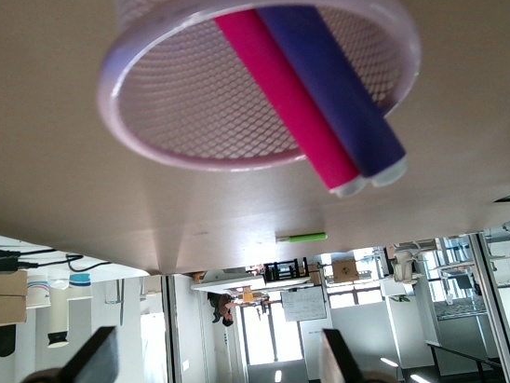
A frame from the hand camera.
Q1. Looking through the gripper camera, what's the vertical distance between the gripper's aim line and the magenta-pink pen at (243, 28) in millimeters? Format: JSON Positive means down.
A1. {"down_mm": -118}

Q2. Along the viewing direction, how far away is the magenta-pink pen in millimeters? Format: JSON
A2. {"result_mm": 105}

